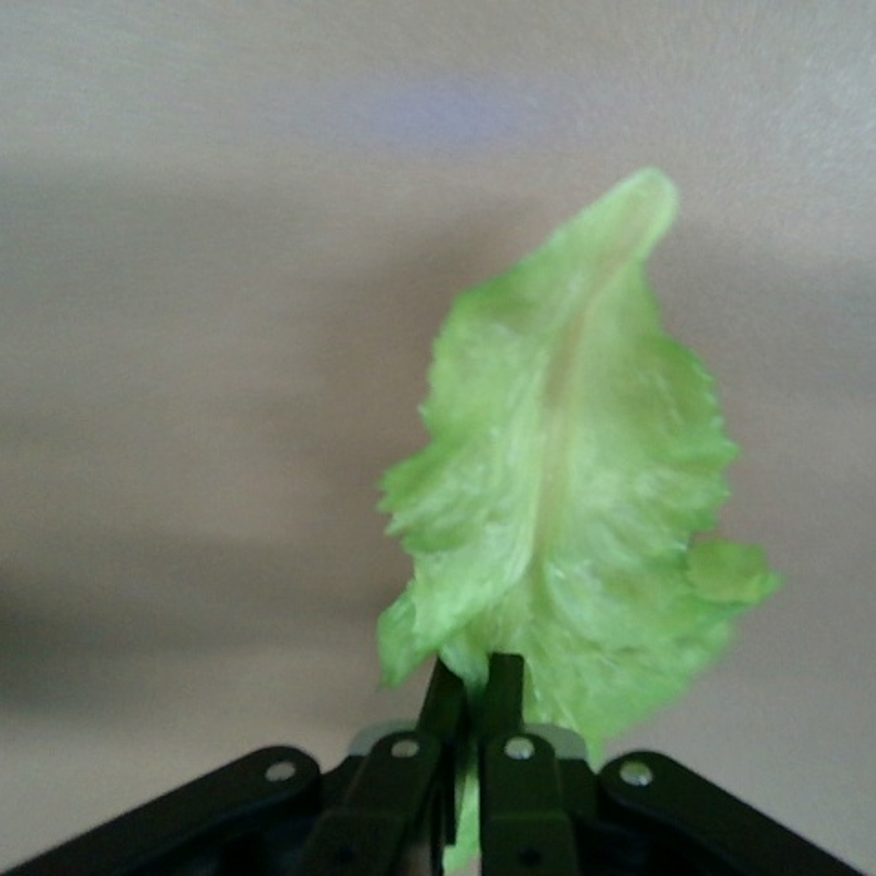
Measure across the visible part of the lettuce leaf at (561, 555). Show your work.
Real size ~ 11.5 cm
Endpoints: (489, 280), (609, 736)
Size in pixels = sqrt((609 - 489)**2 + (736 - 280)**2) = 472 px
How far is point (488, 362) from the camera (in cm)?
15.2
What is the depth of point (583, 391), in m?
0.153
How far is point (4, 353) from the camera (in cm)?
16.3
